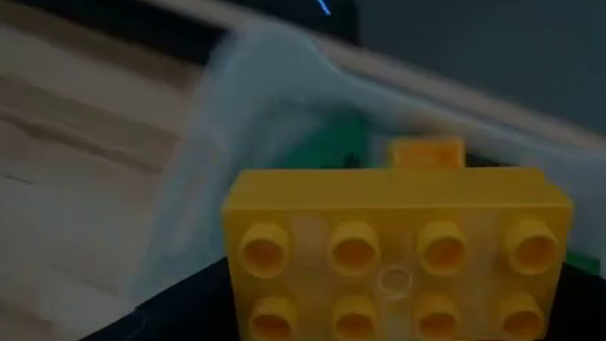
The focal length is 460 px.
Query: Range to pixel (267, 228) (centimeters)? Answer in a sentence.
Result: Along the camera's viewing axis, pixel (267, 228) is 8.1 centimeters out.
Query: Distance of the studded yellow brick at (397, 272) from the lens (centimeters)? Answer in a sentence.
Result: Along the camera's viewing axis, the studded yellow brick at (397, 272) is 8.2 centimeters out.
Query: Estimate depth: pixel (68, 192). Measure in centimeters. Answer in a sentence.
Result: The camera sees pixel (68, 192) at a depth of 26.2 centimeters.
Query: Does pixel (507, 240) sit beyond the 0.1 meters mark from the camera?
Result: No
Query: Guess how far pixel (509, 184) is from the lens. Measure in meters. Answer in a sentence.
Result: From the lens, pixel (509, 184) is about 0.085 meters away.
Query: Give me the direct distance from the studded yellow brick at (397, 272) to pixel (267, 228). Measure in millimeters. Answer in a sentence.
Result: Between the studded yellow brick at (397, 272) and pixel (267, 228), the distance is 25 millimeters.
